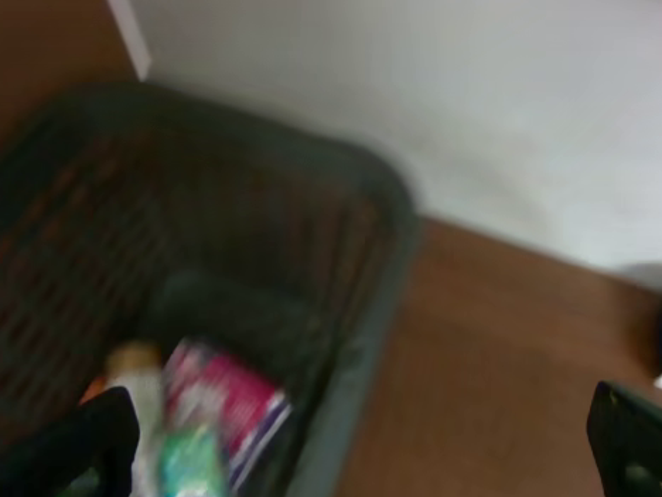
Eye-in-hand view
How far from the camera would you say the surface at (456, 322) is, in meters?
It's 0.583 m away.
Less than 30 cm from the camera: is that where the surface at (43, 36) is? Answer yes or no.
No.
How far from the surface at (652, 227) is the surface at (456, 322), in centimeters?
26.7 cm
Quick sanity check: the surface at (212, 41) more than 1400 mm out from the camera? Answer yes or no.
No.
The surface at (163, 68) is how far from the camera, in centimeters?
Approximately 65.3 cm.
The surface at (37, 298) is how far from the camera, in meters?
0.397 m.
